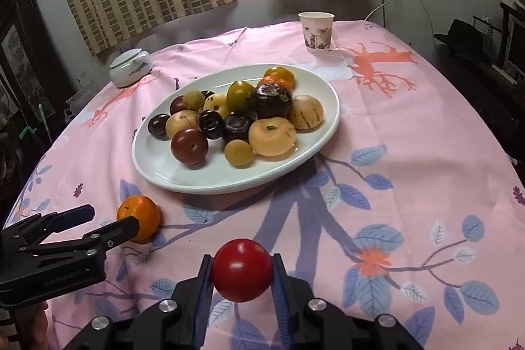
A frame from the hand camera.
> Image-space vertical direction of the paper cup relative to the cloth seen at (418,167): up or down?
up
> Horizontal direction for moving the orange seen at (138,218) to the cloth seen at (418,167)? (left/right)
right
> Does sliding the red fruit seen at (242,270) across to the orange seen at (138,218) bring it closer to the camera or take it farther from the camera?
farther
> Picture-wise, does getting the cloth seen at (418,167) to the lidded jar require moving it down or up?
up
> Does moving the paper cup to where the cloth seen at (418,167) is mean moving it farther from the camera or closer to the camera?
closer
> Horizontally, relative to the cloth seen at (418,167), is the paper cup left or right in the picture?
left
